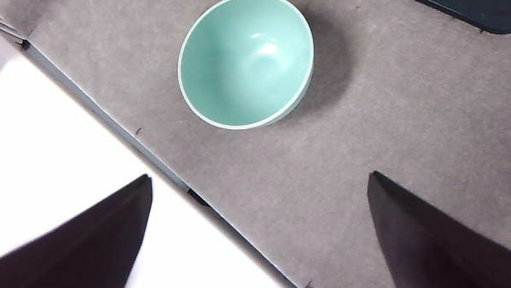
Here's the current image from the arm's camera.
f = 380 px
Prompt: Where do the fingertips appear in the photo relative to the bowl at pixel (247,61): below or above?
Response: below

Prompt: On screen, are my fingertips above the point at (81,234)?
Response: yes

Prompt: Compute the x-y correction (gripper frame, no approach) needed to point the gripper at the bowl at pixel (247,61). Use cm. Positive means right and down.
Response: (-1.2, 3.3)

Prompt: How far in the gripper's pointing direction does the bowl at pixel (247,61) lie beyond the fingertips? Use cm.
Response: 25.2

